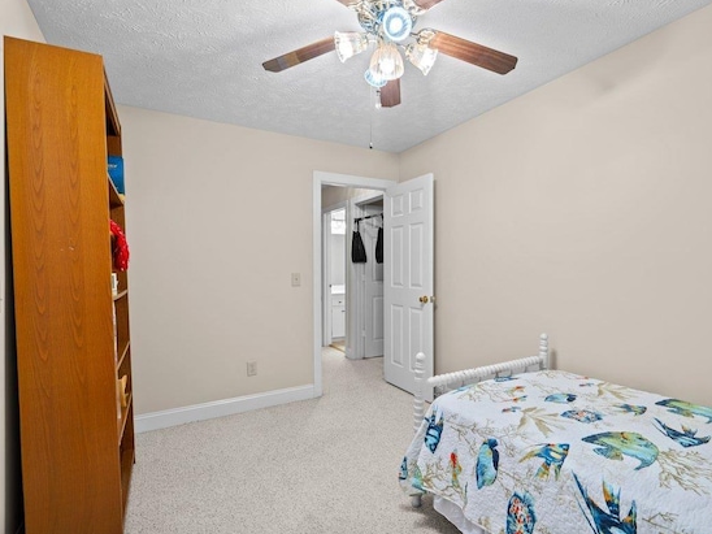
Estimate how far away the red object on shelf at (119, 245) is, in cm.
197.2
